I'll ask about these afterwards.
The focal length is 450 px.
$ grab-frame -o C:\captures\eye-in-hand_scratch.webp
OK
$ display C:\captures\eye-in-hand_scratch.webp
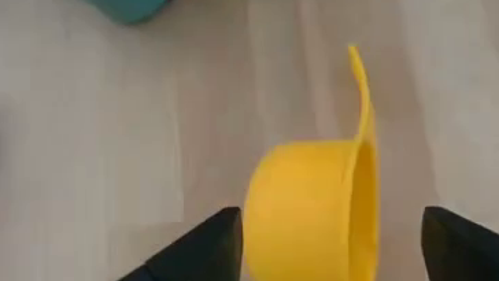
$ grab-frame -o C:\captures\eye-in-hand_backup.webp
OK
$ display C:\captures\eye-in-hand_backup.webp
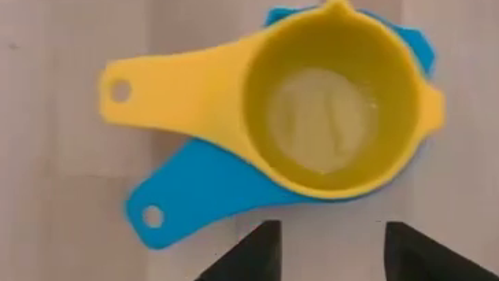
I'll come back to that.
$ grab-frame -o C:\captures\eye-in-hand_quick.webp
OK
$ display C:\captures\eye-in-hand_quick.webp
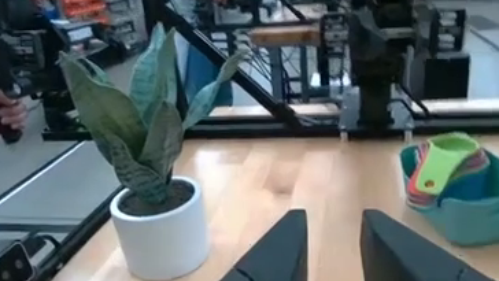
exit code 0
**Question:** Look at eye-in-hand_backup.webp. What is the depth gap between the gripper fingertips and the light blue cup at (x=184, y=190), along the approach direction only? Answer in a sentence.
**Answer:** The approach-axis offset between the TCP and the light blue cup at (x=184, y=190) is 8 centimetres.

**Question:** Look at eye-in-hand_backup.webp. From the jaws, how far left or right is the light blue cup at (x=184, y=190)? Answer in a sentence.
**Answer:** To line the gripper up with the light blue cup at (x=184, y=190), it needs to move 6 centimetres left.

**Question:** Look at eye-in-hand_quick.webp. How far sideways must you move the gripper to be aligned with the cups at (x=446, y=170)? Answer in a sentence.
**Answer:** The left/right displacement of the cups at (x=446, y=170) relative to the tool tip is 15 centimetres right.

